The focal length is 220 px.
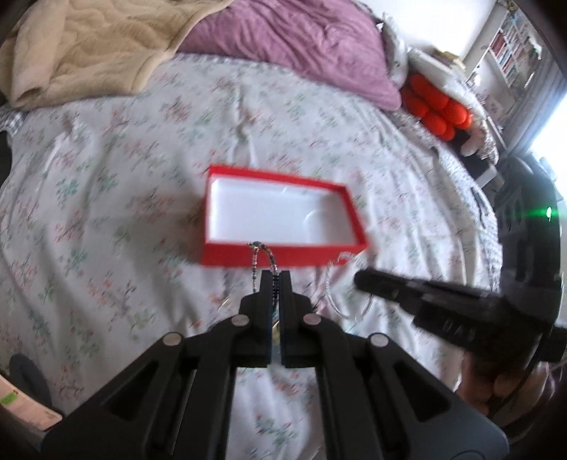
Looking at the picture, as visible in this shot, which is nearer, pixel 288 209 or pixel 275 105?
pixel 288 209

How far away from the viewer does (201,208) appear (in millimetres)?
248

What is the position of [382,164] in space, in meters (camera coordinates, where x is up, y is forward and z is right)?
(0.136, 0.446, 0.249)

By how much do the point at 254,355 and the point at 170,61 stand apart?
0.548 metres

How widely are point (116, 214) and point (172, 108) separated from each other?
0.214 meters

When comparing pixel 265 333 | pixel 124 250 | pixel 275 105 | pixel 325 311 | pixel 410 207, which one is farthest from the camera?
pixel 410 207

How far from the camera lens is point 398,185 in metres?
0.433

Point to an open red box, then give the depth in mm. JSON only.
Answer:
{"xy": [312, 255], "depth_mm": 229}

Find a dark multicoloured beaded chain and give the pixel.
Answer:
(272, 258)

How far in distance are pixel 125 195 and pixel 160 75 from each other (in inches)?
10.94

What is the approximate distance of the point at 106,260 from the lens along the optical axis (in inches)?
7.12

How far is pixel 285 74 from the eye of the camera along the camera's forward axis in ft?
1.502

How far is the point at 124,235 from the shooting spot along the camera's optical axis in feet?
0.657

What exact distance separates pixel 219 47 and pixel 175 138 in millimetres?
379

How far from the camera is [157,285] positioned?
18.8 centimetres

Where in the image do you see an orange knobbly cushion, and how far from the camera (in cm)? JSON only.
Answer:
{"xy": [436, 107], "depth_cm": 67.0}

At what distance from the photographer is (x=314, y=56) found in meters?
0.513

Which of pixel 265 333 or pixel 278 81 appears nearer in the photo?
pixel 265 333

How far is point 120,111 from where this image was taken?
274 millimetres

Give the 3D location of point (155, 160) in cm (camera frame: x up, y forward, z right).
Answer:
(8.5, 25.7, -16.2)
